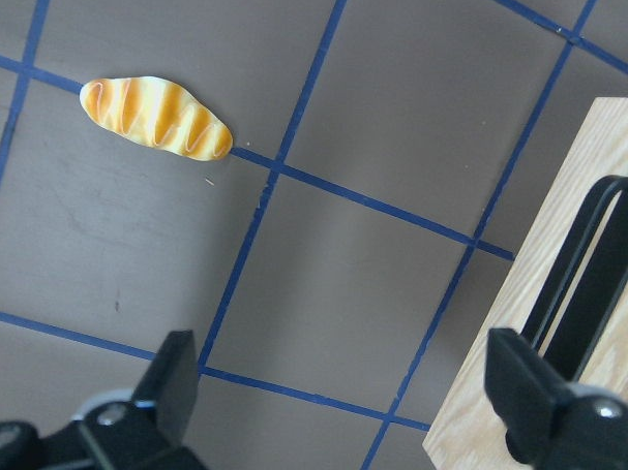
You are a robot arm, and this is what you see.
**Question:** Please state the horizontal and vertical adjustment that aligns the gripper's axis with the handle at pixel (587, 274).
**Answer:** 0.160 metres to the right, then 0.023 metres down

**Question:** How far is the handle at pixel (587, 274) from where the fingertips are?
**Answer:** 0.214 metres

